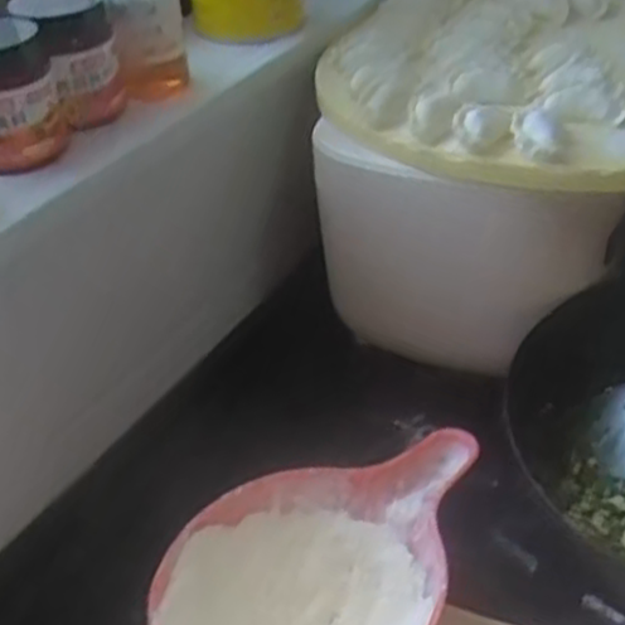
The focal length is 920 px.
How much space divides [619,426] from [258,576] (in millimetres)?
265

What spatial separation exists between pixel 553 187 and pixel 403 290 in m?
0.167

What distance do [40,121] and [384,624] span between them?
38.4 centimetres

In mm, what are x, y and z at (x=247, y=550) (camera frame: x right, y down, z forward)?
(-40, 150, 586)

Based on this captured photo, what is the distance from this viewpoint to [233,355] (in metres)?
0.845

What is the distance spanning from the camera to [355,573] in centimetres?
57.5

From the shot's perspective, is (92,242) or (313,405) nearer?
(92,242)

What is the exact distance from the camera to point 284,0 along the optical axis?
79.5cm

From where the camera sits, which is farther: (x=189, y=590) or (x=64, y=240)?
(x=64, y=240)

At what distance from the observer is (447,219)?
2.168 feet

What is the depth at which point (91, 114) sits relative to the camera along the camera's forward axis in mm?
680

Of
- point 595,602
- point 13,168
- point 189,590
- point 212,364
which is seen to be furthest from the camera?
point 212,364

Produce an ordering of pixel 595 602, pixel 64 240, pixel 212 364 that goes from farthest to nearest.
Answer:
pixel 212 364
pixel 64 240
pixel 595 602

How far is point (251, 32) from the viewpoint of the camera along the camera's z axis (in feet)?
2.722

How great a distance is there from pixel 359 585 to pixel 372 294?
26.2 cm

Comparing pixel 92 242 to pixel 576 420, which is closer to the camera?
pixel 576 420

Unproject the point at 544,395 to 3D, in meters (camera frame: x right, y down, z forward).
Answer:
(0.164, 0.058, 0.641)

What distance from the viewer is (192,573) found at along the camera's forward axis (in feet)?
1.846

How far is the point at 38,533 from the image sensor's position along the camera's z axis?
868 millimetres

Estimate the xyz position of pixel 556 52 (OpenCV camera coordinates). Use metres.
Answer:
(0.196, -0.209, 0.730)

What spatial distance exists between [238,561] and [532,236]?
30.0 cm

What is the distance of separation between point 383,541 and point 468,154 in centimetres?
26.2

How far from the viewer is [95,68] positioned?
2.165ft
